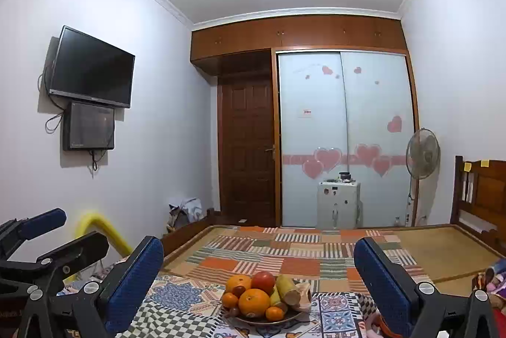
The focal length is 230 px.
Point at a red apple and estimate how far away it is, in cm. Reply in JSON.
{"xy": [263, 280], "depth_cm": 44.5}
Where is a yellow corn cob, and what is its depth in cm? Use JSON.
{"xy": [288, 288], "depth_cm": 40.9}
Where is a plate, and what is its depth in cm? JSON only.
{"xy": [291, 318], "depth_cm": 36.8}
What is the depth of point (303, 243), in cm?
128.2
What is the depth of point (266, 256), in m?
1.141
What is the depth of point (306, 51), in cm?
217.1
